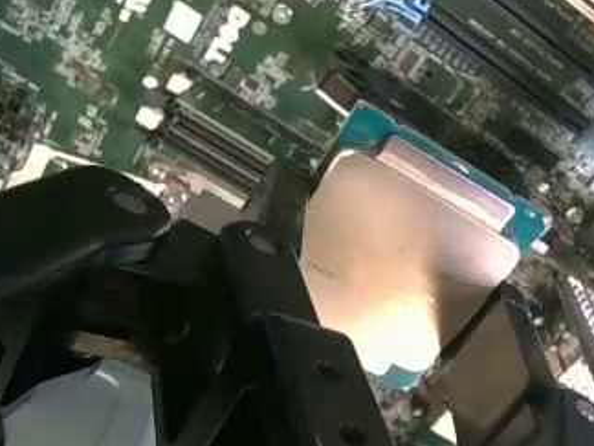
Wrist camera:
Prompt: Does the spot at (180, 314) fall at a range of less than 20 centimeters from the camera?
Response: yes

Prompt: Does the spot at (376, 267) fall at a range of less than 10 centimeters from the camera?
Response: no

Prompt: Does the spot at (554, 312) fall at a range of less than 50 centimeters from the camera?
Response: yes

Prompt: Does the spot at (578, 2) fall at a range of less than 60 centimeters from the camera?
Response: yes

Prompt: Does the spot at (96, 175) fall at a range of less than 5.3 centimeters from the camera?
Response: no

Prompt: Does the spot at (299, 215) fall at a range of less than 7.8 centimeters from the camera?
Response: no

